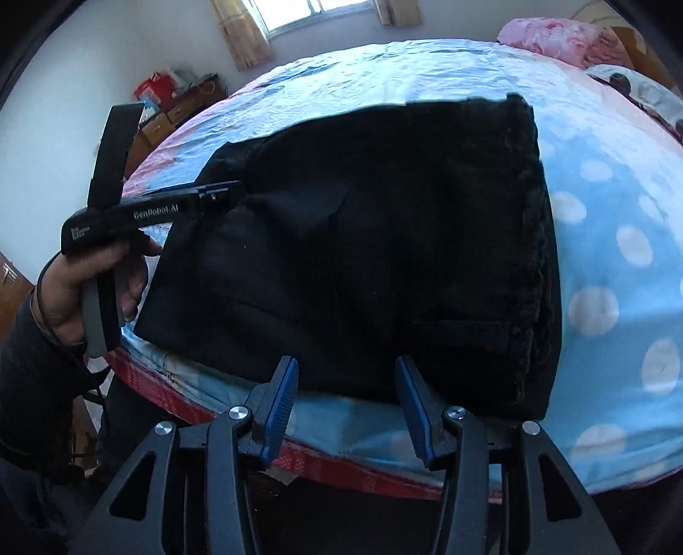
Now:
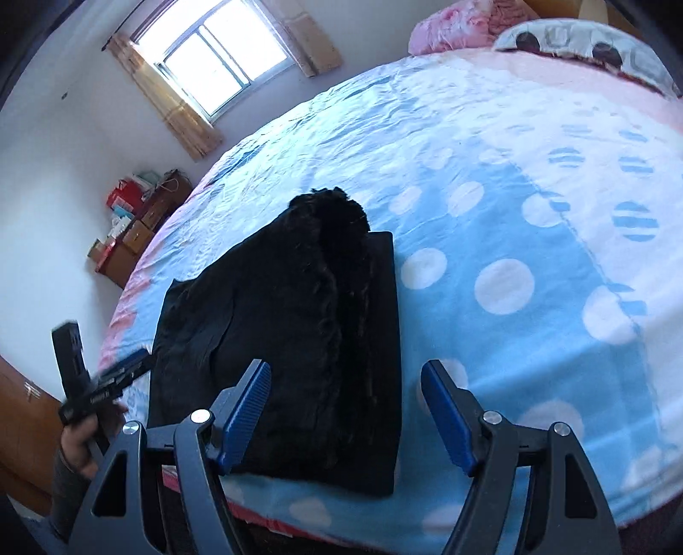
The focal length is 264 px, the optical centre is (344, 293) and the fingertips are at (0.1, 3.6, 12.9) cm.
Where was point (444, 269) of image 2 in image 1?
[584, 216]
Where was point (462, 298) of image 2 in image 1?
[605, 242]
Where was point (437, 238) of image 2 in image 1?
[576, 189]
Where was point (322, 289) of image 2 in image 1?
[533, 177]
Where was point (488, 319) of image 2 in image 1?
[627, 264]
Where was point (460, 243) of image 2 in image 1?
[597, 202]
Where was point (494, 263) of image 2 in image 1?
[627, 225]
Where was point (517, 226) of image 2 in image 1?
[637, 210]
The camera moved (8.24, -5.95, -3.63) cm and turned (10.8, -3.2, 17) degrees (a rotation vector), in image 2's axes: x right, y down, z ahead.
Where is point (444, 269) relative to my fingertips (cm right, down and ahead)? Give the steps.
Match in image 1: (584, 216)
Lens distortion: too large to triangulate
Estimated depth ≈ 14.5 cm
Right of the camera ≈ 5.8 cm
Down from the camera ≈ -1.4 cm
Offset = (right, down, depth) - fingertips = (5.8, -1.4, 14.5) - (0.1, 3.6, 12.9) = (5.7, -5.0, 1.6) cm
Between the fingers? no
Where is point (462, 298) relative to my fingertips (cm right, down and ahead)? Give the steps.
Match in image 1: (605, 242)
Lens distortion: too large to triangulate
Estimated depth ≈ 12.7 cm
Right of the camera ≈ 6.1 cm
Down from the camera ≈ 0.3 cm
Offset = (right, down, depth) - fingertips = (6.1, 0.3, 12.7) - (0.1, 3.6, 12.9) = (6.0, -3.3, -0.2) cm
Between the fingers? no
